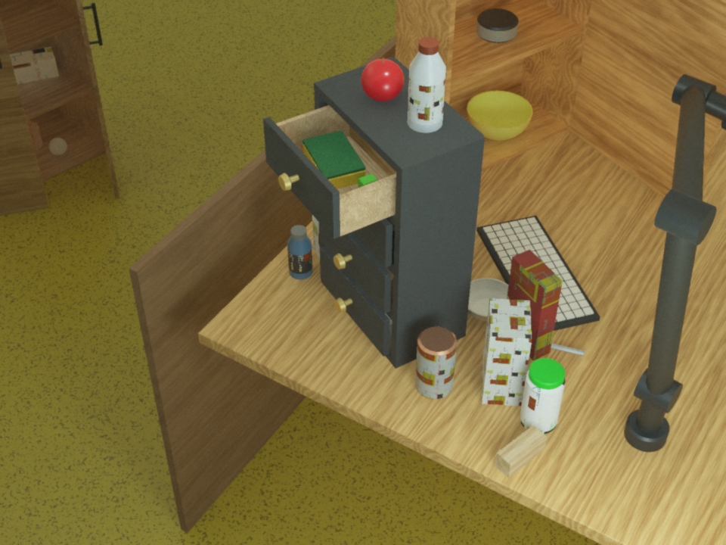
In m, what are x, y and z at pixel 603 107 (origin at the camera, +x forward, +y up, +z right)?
(2.343, 0.351, 0.514)

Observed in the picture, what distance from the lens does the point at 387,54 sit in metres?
2.535

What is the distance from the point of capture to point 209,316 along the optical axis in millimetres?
2280

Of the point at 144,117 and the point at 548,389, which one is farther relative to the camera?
the point at 144,117

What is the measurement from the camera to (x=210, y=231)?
2.158m

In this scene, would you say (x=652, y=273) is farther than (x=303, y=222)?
No

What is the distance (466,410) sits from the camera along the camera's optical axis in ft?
6.200

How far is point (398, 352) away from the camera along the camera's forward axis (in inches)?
76.06

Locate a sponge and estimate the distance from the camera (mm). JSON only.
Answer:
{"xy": [335, 158], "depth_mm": 1789}

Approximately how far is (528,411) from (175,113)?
2313 millimetres

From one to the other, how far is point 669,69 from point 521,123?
1.304ft

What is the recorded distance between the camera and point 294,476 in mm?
2694

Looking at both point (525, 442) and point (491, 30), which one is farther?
point (491, 30)

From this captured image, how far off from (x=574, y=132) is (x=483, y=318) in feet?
2.135

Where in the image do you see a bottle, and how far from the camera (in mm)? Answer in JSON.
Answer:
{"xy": [299, 253], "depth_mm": 2077}

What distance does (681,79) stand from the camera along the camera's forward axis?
1.940 meters

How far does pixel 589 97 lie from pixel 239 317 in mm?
912

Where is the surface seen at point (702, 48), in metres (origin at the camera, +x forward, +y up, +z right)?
(2.046, 0.418, 0.633)

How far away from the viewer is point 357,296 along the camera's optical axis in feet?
6.430
